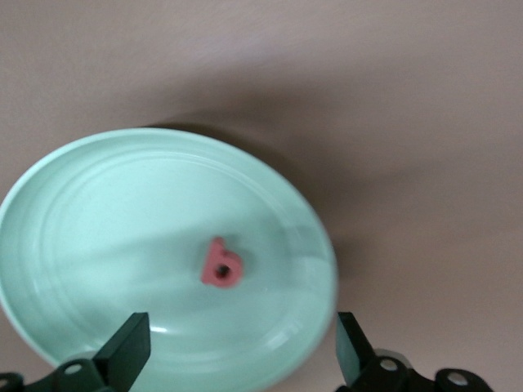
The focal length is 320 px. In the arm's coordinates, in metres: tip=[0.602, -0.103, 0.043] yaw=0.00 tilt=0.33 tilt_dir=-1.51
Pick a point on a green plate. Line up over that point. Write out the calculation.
Green plate: at (109, 224)
Spot straight below the gripper: (246, 264)
Offset right in the picture ≈ -0.083 m
Offset up in the picture ≈ 0.031 m
Picture right, in the arm's axes = (cos(yaw), sin(yaw)) = (cos(0.00), sin(0.00)) = (1.000, 0.000)
Picture up, in the arm's axes = (-sin(yaw), cos(yaw)) = (0.000, 1.000)
Move = offset right × picture right + offset up × picture up = -0.083 × (1.000, 0.000) + 0.031 × (0.000, 1.000) = (-0.083, 0.031) m
New position = tip + move = (0.602, -0.103) + (-0.083, 0.031) = (0.519, -0.072) m
Length of the move = √((-0.083)² + 0.031²) = 0.089 m
Lined up before the move (within 0.02 m)? 0.089 ≥ 0.02, so no
